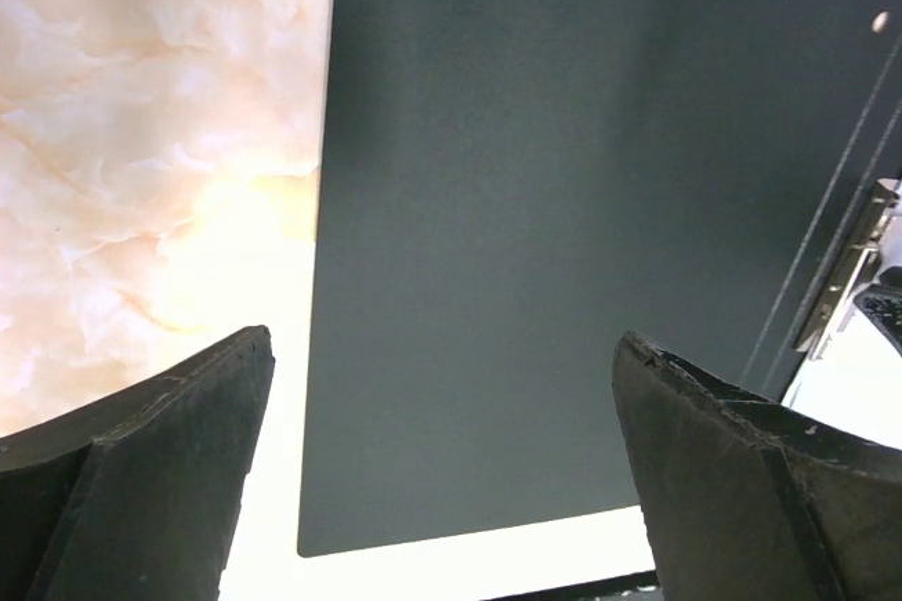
Query: Tell me the sideways offset of the black folder located at (627, 109) relative to the end effector.
A: right 7.1 cm
B: left 7.1 cm
Result: A
Query: What's the remaining forward stroke to the black folder located at (627, 109)?
A: 10.8 cm
B: 5.1 cm
Result: A
Query: Where is the metal clip located at (880, 221) left-right relative to the gripper fingers, and how far?
A: left 21.7 cm
B: right 21.7 cm
Result: B
Query: Suppose you drive the end effector forward by 8 cm. Would you still come up short of the metal clip located at (880, 221)?
A: Yes
B: No
Result: A
